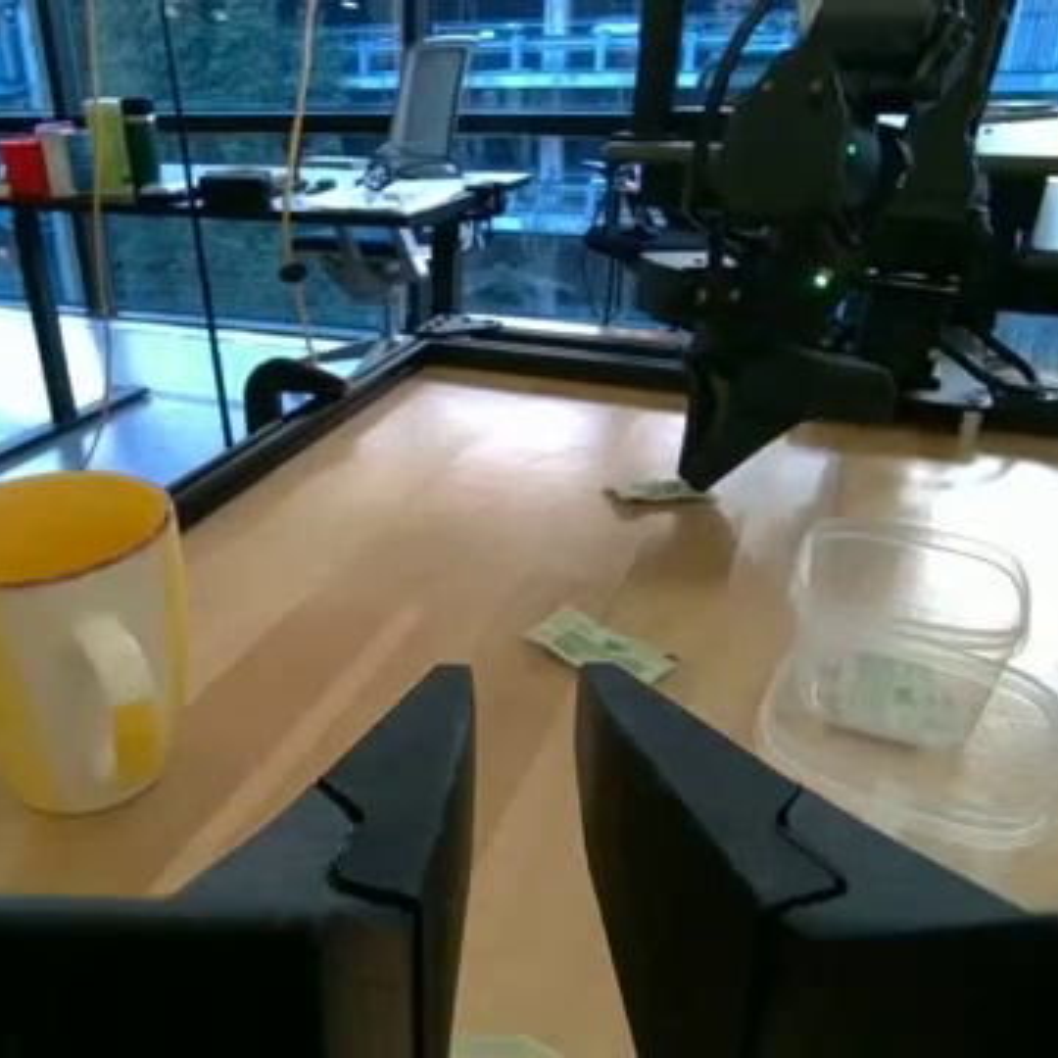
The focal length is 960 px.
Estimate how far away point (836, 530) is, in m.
0.523
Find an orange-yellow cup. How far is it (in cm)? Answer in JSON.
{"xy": [69, 601], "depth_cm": 28.4}
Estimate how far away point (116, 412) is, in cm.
302.0
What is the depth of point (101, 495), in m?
0.338
